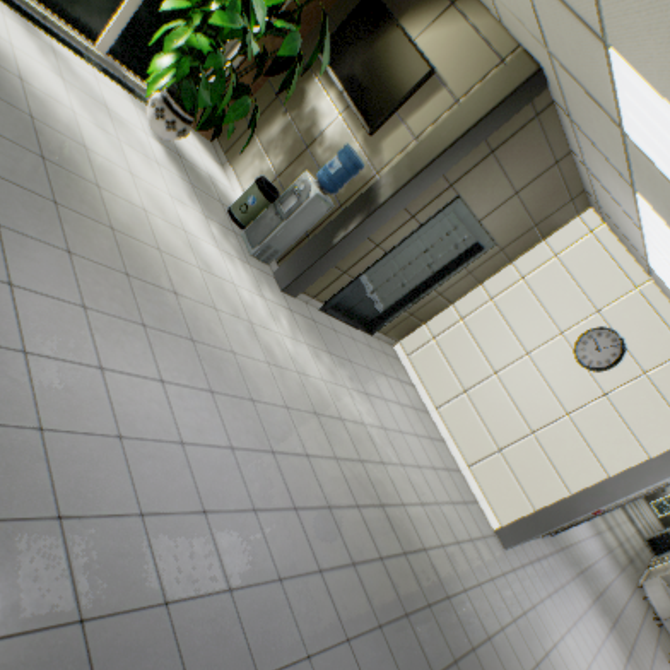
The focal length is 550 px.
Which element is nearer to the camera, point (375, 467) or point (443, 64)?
point (375, 467)

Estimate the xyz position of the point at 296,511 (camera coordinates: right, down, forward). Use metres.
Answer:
(-0.30, 1.37, 4.06)

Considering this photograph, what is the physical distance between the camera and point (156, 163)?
19.5 feet

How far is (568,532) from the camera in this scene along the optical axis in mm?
11519

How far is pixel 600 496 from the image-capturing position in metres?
7.14

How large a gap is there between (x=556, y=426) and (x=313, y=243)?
4.12 m

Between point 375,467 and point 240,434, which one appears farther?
point 375,467

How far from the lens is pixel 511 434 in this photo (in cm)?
791

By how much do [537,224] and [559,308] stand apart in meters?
1.18

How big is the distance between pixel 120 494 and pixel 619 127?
446 centimetres

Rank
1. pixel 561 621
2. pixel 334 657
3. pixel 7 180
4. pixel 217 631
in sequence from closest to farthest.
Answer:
1. pixel 217 631
2. pixel 334 657
3. pixel 7 180
4. pixel 561 621

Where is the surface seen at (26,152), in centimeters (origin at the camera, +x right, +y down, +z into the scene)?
(-233, -135, 411)

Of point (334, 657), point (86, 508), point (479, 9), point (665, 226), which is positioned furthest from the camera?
point (479, 9)

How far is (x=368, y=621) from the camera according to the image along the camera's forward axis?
393 centimetres

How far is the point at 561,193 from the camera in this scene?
24.9ft

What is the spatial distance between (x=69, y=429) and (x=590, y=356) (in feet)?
22.2

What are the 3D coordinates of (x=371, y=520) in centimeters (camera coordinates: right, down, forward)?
(33, 174, 495)

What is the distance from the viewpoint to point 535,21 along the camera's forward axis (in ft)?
15.8

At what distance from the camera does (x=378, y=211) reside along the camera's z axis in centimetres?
620

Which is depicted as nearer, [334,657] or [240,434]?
[334,657]

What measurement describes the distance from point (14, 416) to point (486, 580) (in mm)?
5634

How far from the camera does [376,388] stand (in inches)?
287

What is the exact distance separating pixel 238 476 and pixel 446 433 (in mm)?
5192
